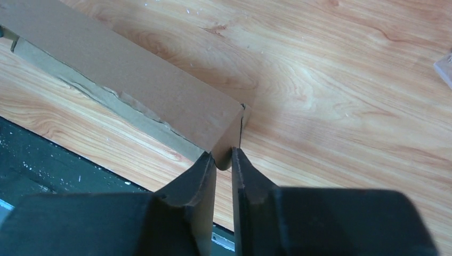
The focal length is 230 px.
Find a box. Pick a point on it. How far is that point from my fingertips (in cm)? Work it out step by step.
Where the fingertips would meet: pixel (214, 154), depth ≈ 14.9 cm
Box: pixel (193, 118), depth ≈ 13.9 cm
Ahead = object depth - fingertip depth = 13.9 - 14.9 = -1.0 cm
Right of the fingertips ≈ -1.2 cm
Down from the fingertips ≈ -2.3 cm
Straight-line distance = √(ahead² + right² + down²) = √((-1.0)² + (-1.2)² + (-2.3)²) = 2.8 cm
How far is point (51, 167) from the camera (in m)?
0.31
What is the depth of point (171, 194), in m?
0.07
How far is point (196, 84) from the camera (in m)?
0.15
